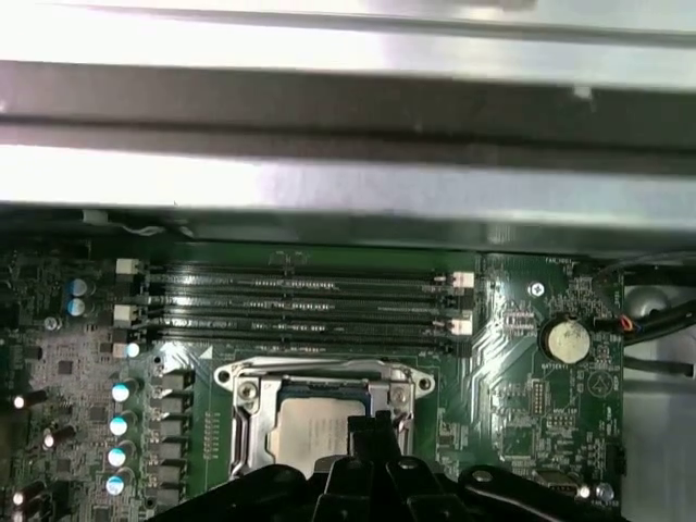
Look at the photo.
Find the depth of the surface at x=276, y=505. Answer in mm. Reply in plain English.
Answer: The camera sees the surface at x=276, y=505 at a depth of 99 millimetres.
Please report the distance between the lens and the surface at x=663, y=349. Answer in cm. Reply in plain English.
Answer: The surface at x=663, y=349 has a depth from the camera of 22.3 centimetres.
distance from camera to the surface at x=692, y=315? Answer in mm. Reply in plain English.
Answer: The surface at x=692, y=315 has a depth from the camera of 213 millimetres.
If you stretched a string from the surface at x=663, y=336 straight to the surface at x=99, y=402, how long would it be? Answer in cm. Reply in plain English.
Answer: The segment joining the surface at x=663, y=336 and the surface at x=99, y=402 has a length of 27.8 centimetres.
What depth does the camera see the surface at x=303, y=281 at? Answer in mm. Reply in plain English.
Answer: In camera coordinates, the surface at x=303, y=281 has a depth of 202 millimetres.
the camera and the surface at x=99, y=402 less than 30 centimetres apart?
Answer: yes
